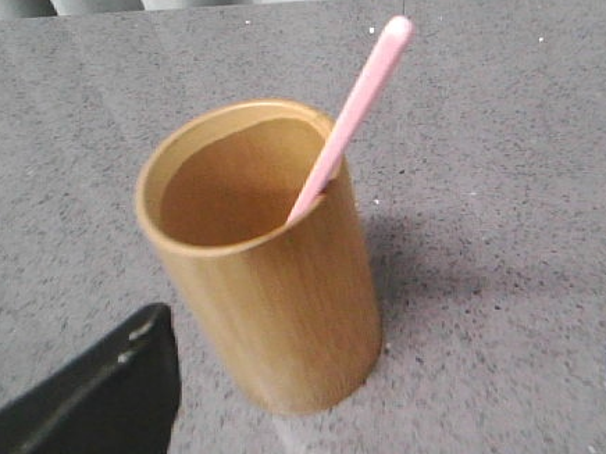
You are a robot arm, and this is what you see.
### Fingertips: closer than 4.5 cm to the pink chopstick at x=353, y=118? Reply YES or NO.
NO

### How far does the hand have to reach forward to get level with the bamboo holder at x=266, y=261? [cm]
11.4 cm

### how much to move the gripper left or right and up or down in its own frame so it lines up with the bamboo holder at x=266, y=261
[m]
0.047 m to the left, 0.047 m down

